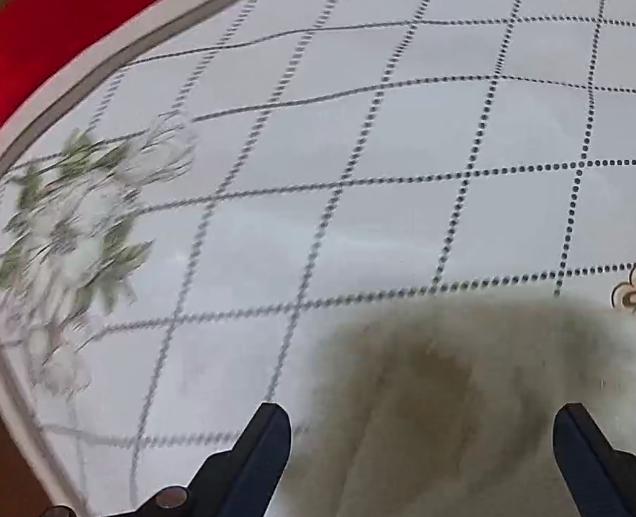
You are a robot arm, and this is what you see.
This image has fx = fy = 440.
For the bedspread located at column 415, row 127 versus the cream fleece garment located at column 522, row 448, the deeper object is the bedspread.
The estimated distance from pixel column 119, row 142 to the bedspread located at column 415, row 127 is 6 inches.
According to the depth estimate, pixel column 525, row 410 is 6 inches from the camera.
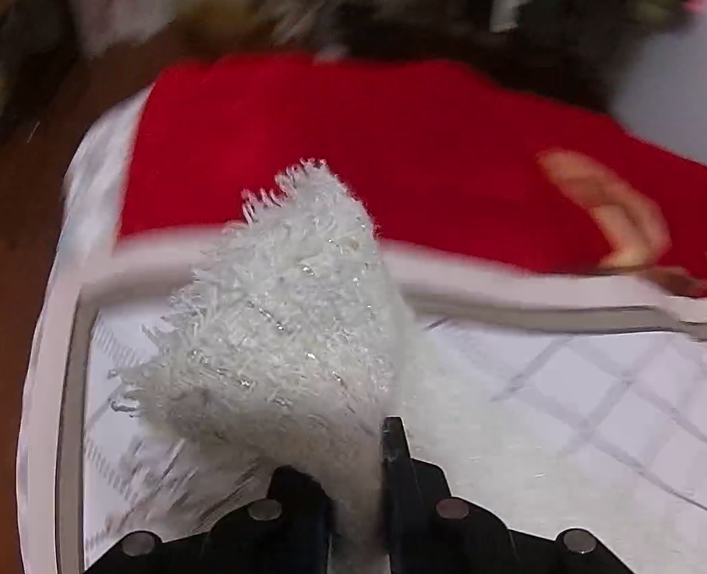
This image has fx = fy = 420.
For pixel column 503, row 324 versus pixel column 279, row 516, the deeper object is pixel column 503, row 324.
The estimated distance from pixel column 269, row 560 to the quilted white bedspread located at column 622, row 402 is 10 inches.
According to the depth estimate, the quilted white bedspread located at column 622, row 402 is 8 inches from the camera.
